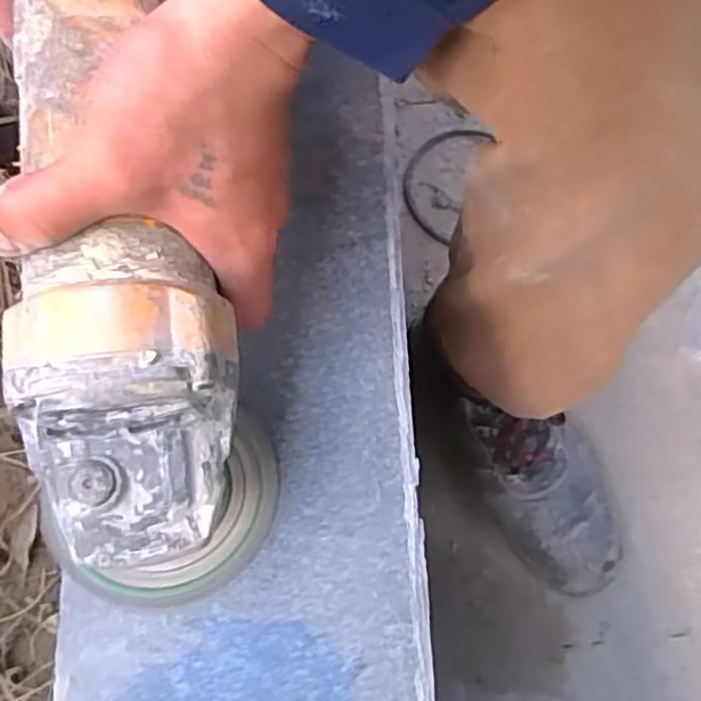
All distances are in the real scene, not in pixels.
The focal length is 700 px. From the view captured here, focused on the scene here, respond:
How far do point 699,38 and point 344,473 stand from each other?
0.23 metres

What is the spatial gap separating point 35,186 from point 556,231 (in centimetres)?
20.3

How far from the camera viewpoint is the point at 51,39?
265 millimetres

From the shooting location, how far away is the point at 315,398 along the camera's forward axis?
1.090ft

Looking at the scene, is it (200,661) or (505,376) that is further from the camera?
(505,376)

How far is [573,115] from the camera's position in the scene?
0.807ft

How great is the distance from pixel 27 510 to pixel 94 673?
0.15 meters

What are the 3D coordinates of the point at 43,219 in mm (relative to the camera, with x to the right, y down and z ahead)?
(-93, -41, 235)

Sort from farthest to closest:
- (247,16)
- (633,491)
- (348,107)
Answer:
(633,491)
(348,107)
(247,16)

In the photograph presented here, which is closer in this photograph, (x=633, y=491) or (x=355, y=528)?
(x=355, y=528)

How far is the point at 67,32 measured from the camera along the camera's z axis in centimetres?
26.5

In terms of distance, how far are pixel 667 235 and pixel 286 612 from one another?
0.23m

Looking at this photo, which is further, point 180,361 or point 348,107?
point 348,107

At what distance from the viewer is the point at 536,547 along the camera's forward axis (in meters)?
0.61

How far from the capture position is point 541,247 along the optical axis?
0.32 meters

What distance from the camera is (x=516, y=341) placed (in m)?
0.41

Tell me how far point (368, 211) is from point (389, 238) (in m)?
0.02

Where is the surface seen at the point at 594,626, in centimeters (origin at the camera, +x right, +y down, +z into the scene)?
(22.7, 25.5, 62.3)

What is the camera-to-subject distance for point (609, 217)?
0.27 metres

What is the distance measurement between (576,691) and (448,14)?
1.932ft

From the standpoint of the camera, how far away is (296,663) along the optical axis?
299mm

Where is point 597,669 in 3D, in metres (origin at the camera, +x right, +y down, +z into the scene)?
(0.226, 0.289, 0.612)

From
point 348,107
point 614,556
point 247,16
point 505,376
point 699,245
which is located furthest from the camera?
point 614,556
